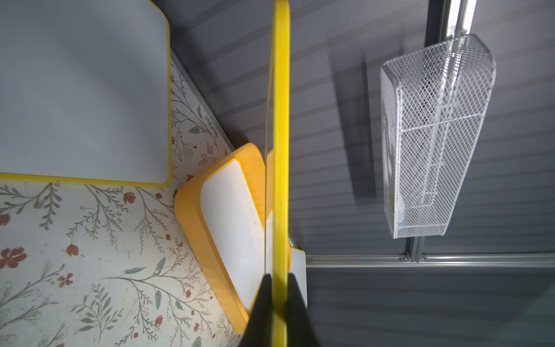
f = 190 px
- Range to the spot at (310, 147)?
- Around 50.8 cm.
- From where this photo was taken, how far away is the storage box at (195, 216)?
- Looks like 27.9 cm.
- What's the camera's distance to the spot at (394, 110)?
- Around 28.4 cm.
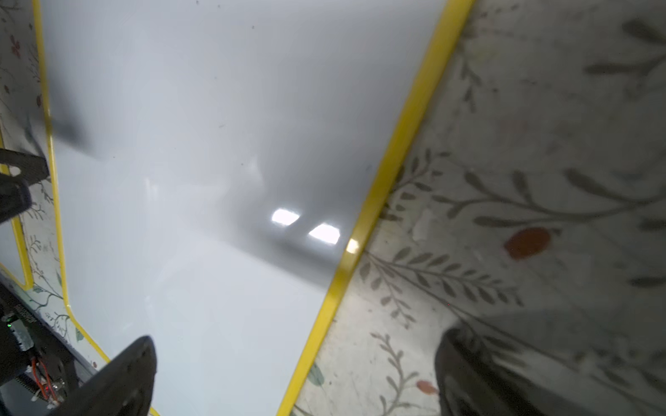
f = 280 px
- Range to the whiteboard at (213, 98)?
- Around 10.9 cm.
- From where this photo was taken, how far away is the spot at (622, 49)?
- Looks like 6.7 cm.
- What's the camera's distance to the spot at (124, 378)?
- Around 7.4 cm.
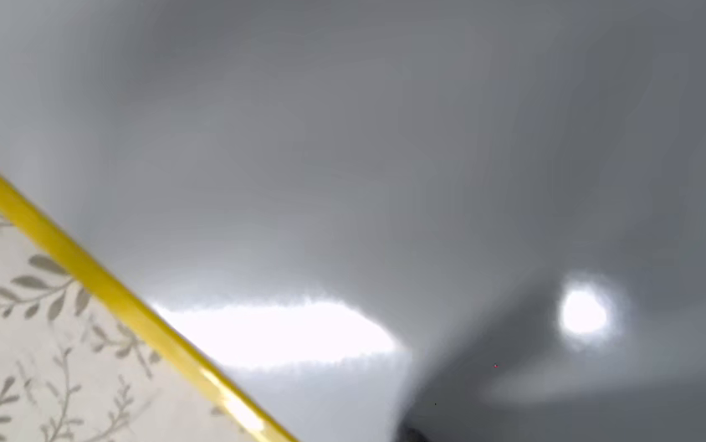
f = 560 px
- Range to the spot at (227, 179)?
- Around 9.0 cm.
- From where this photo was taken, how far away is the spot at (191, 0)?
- Looks like 7.7 cm.
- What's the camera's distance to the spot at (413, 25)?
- Around 7.8 cm.
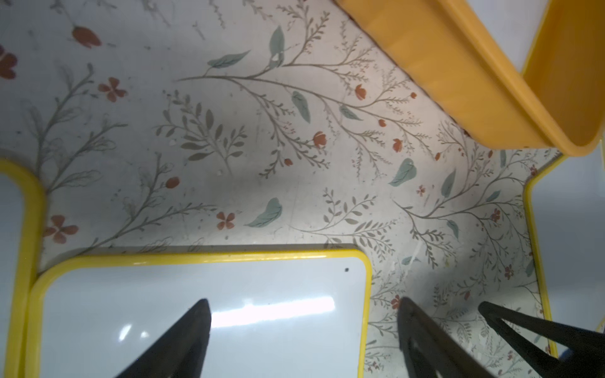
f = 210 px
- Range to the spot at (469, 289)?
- Around 23.7 cm.
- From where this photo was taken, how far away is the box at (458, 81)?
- Looks like 15.7 cm.
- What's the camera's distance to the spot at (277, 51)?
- Around 14.9 cm.
